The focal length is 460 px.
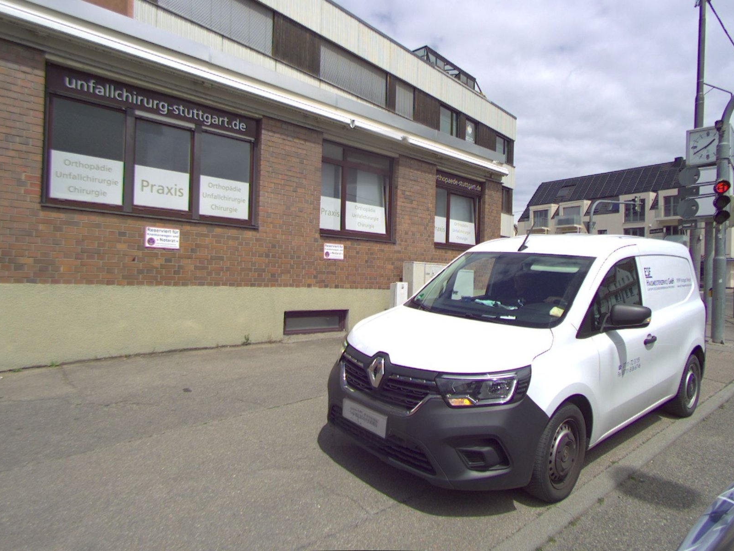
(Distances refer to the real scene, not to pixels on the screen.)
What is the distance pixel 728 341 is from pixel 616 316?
7811 mm

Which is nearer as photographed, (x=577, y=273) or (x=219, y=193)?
(x=577, y=273)

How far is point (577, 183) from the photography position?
180 feet

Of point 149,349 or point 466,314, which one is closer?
point 466,314

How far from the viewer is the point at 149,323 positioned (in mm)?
6576

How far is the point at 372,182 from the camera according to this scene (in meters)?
9.86

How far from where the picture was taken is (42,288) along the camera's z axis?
5732 millimetres

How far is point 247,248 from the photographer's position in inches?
296

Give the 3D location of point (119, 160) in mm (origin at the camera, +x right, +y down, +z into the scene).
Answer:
(-3498, -1557, 6410)

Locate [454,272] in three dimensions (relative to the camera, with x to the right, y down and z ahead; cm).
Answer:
(87, -3, 450)

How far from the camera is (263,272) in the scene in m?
7.74

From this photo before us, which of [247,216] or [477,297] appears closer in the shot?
[477,297]

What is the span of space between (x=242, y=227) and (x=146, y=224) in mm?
1467

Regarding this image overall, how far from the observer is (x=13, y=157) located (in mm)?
5505

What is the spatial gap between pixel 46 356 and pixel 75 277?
1011mm

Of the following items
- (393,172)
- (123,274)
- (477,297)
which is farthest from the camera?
(393,172)

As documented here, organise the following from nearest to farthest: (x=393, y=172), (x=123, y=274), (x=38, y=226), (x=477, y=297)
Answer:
(x=477, y=297) → (x=38, y=226) → (x=123, y=274) → (x=393, y=172)

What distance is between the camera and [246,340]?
7550mm

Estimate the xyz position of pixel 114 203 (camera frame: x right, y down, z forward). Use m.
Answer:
(-3.55, -0.98, 6.40)

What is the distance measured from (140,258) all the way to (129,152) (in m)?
1.46

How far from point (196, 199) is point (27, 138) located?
7.19 ft

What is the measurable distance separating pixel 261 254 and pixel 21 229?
3237 millimetres

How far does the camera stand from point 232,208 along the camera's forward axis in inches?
297
